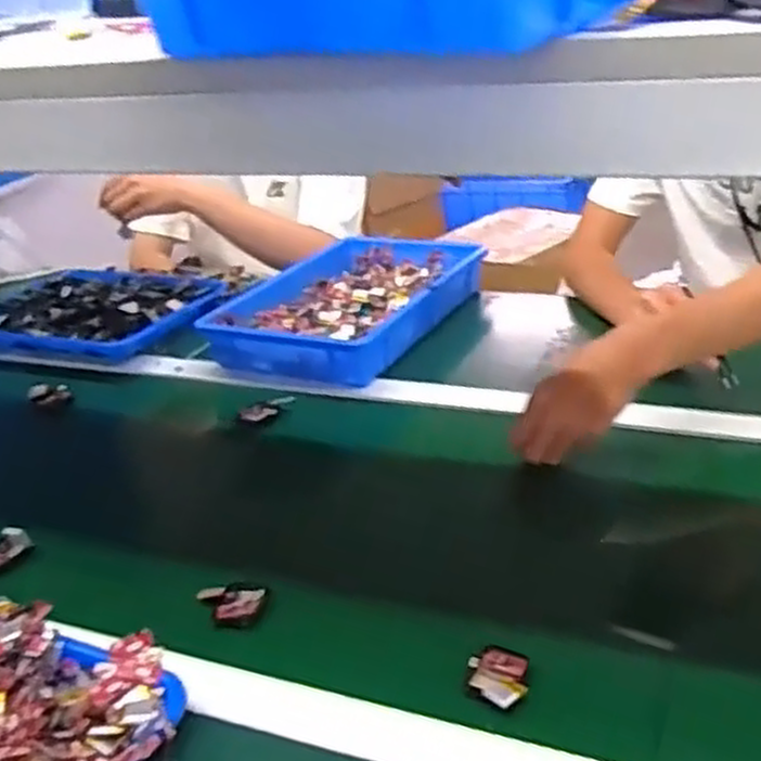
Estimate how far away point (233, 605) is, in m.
0.681
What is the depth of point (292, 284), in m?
1.135
